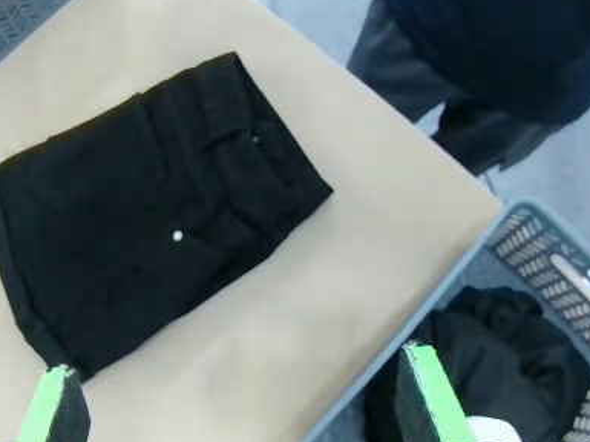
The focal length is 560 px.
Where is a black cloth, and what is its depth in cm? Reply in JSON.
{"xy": [121, 221], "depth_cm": 52.5}
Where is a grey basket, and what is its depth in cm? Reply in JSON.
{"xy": [531, 253], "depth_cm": 48.7}
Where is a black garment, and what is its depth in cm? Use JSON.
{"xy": [517, 372], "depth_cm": 40.0}
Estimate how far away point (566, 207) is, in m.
1.479
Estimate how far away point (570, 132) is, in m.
1.543
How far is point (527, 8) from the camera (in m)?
0.513
